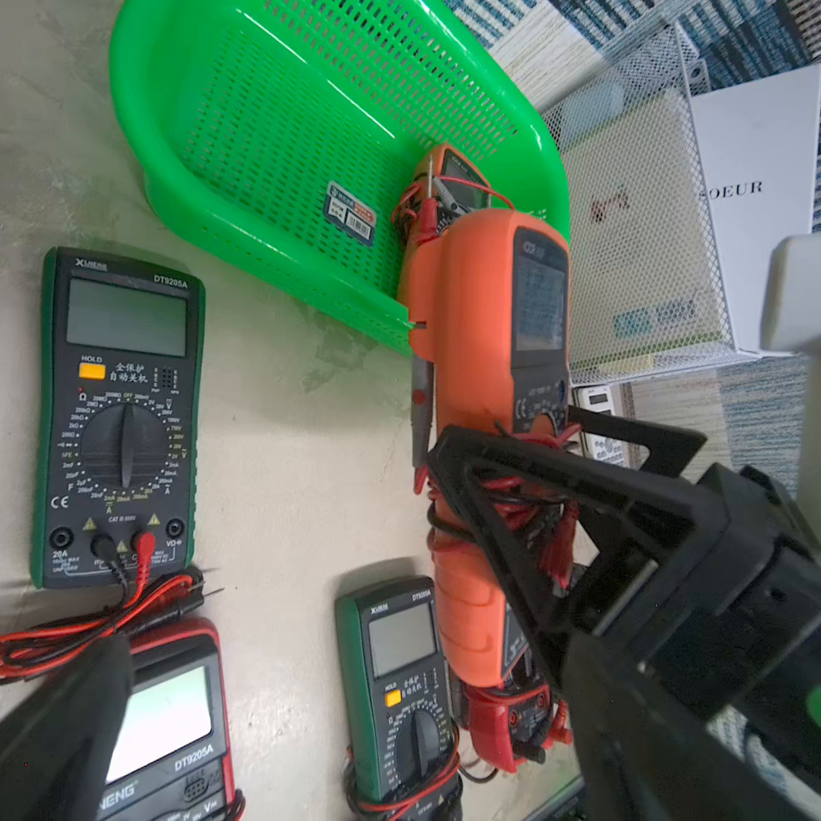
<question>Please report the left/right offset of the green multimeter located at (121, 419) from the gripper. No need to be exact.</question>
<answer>Probably 5 inches to the left.</answer>
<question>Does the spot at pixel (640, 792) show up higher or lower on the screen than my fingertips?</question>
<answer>In the image, the spot at pixel (640, 792) appears lower than the fingertips.</answer>
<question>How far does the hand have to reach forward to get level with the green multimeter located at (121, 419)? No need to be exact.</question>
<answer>6 inches in the pointing direction.</answer>
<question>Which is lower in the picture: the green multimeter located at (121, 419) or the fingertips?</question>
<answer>The fingertips are lower in the picture.</answer>
